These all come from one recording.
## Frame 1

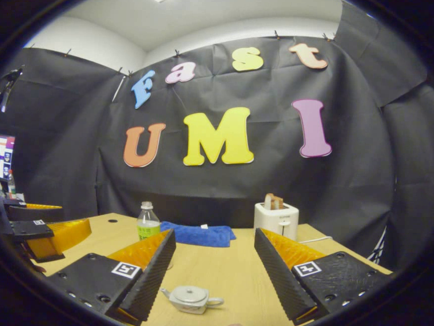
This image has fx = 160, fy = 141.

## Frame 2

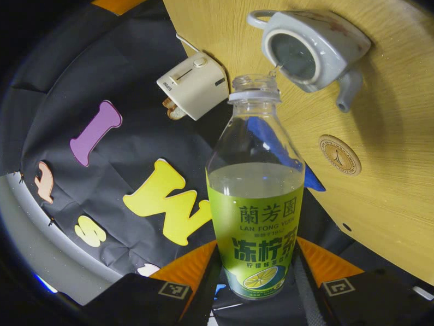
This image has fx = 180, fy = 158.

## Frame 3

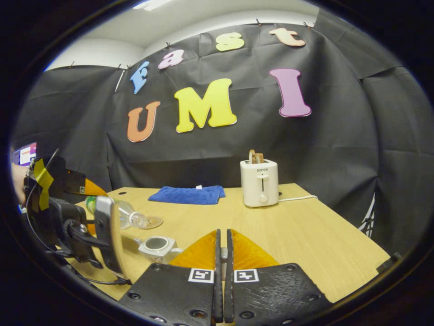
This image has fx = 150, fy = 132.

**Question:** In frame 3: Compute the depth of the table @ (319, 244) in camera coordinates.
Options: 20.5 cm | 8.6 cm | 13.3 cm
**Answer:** 20.5 cm

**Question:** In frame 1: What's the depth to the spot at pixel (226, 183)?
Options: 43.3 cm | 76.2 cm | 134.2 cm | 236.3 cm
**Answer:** 76.2 cm

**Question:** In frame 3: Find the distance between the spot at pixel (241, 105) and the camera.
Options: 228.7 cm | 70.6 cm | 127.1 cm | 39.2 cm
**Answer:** 70.6 cm

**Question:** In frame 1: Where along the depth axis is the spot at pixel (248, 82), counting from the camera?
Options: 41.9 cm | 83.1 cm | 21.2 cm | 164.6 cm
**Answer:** 83.1 cm

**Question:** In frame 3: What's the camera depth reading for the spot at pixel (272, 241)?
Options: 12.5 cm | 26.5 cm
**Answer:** 26.5 cm

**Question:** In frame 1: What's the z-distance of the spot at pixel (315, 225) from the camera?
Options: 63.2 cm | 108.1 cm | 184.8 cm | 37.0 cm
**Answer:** 63.2 cm

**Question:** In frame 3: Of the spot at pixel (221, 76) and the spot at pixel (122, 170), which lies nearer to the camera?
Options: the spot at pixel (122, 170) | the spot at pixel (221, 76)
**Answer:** the spot at pixel (221, 76)

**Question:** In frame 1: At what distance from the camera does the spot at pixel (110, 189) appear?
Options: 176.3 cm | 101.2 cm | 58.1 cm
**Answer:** 101.2 cm

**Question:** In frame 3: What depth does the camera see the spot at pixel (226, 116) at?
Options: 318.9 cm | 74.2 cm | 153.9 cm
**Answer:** 74.2 cm

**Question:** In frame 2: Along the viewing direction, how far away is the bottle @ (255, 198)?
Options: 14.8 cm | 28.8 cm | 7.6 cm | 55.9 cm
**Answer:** 7.6 cm

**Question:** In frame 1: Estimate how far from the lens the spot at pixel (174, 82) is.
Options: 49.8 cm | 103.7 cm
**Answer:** 103.7 cm

